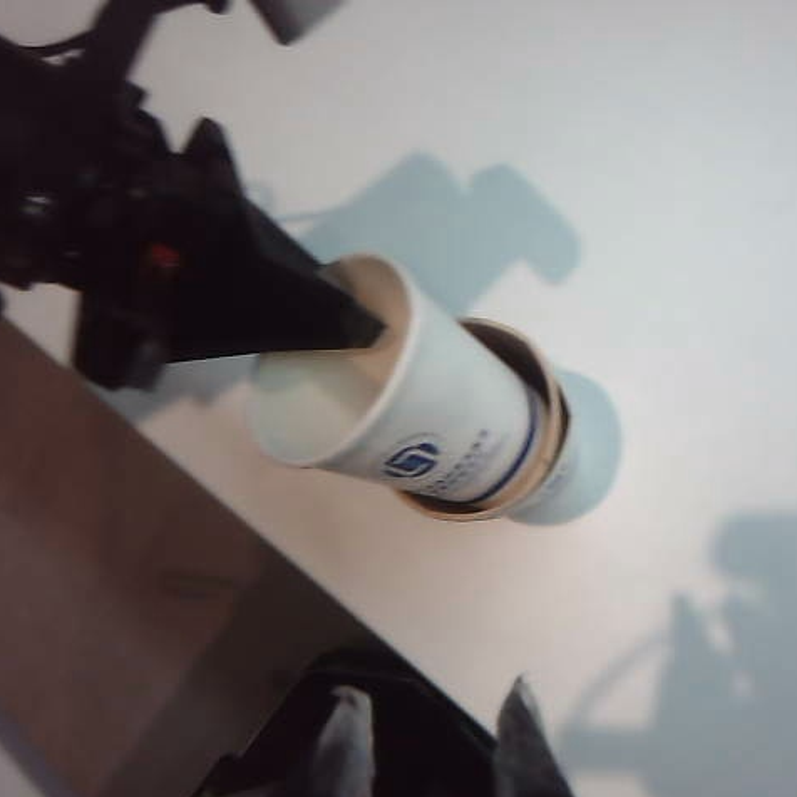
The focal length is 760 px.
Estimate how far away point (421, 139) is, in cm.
44.8
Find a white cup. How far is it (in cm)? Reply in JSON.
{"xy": [421, 414], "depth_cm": 22.5}
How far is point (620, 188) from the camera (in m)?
0.413
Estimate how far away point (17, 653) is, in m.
1.325
